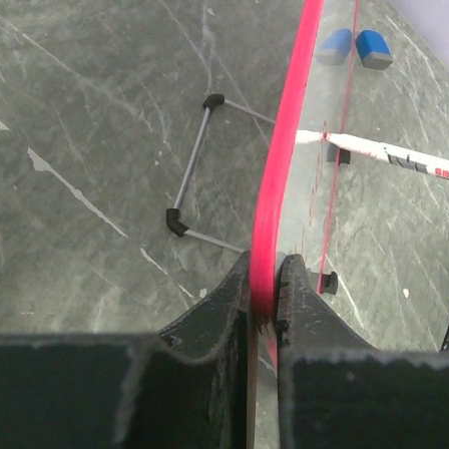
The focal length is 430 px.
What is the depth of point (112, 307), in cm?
32.0
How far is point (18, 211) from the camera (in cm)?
30.7
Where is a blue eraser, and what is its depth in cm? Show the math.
Position in the image: (372, 48)
Edges: (366, 30), (380, 70)
Span in the image = √((380 - 366)² + (70 - 30)²) = 42 px
Real span ≈ 5.8 cm
Distance from the camera = focal length × real span / span in the image = 430 × 5.8 / 42 = 59.4 cm
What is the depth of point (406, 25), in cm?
70.8
